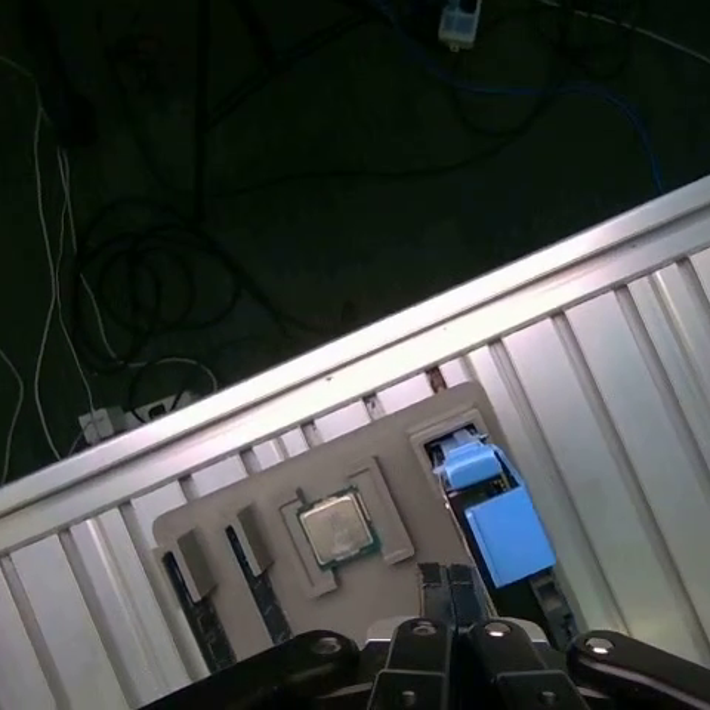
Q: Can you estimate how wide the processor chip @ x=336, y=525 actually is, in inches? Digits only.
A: 1.3
